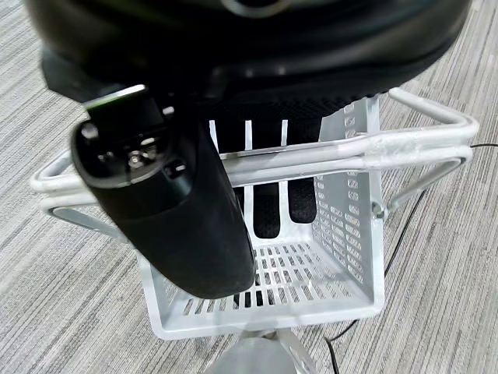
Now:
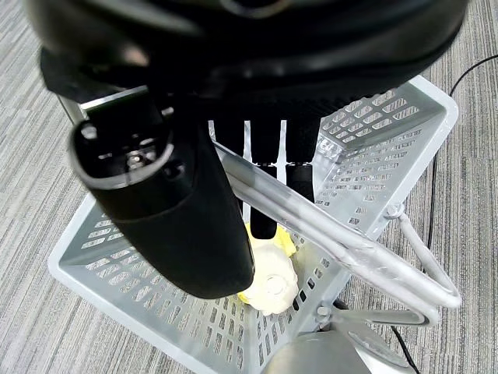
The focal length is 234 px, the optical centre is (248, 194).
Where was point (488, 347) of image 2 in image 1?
out of view
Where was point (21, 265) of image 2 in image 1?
out of view
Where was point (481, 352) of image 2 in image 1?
out of view
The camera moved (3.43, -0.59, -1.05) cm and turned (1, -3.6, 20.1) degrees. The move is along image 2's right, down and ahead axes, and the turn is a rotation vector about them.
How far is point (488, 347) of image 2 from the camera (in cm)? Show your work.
In image 1: out of view, so can't triangulate
Depth ≈ 48.0 cm
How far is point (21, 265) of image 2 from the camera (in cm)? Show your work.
In image 1: out of view, so can't triangulate
Depth ≈ 77.1 cm
